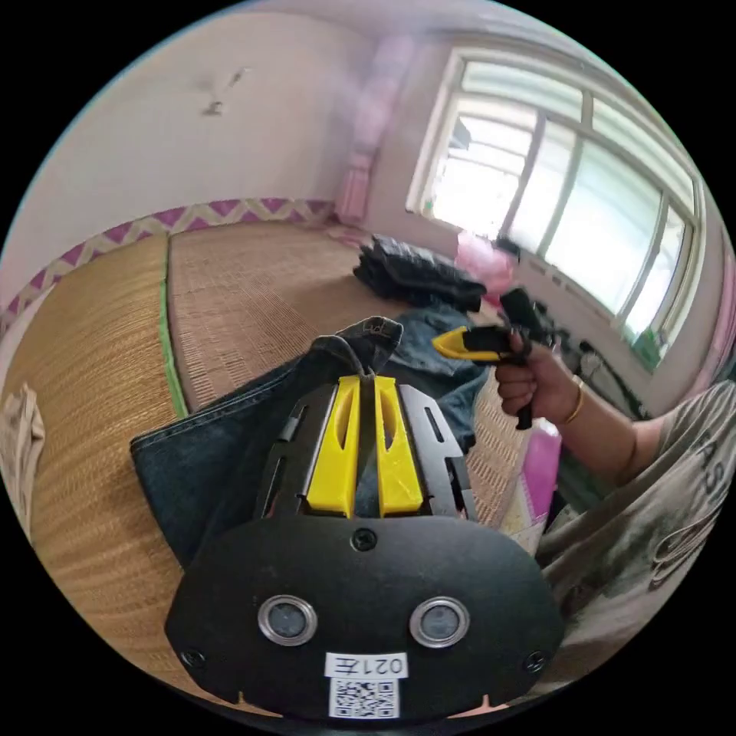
Question: How far is the spot at x=427, y=220 to the spot at x=533, y=219, in metres?
Answer: 0.90 meters.

Question: Is distance camera to the spot at x=427, y=220 smaller than 0.9 meters? True or false?
Answer: False.

Question: the spot at x=315, y=225 vs the spot at x=533, y=290, which is further away
Answer: The spot at x=315, y=225.

Question: Distance of the spot at x=287, y=339 from the lens, in metres?
Answer: 0.47 meters.

Question: The spot at x=533, y=219 and the spot at x=398, y=198: which is further from the camera?
Answer: The spot at x=398, y=198.

Question: How far does the camera sit from the spot at x=525, y=415, in metres?
Answer: 0.23 meters.

